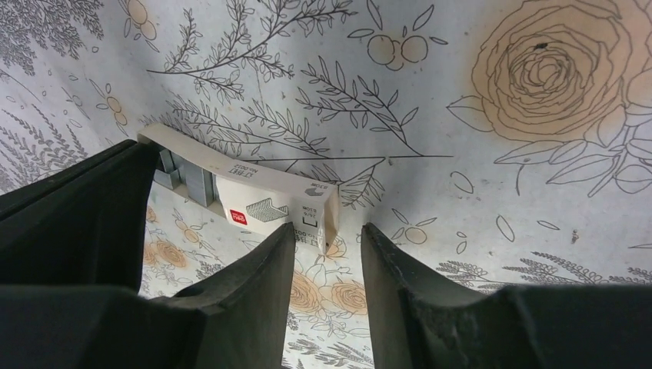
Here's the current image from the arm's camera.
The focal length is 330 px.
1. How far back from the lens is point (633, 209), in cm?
About 10.2 centimetres.
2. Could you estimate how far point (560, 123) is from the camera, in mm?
97 millimetres from the camera.
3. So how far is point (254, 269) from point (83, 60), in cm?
15.7 centimetres or so.
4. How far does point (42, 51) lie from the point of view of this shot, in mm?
177 millimetres, roughly.
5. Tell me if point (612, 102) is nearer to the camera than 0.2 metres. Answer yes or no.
yes
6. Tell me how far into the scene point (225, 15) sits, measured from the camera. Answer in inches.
Around 4.8 inches.
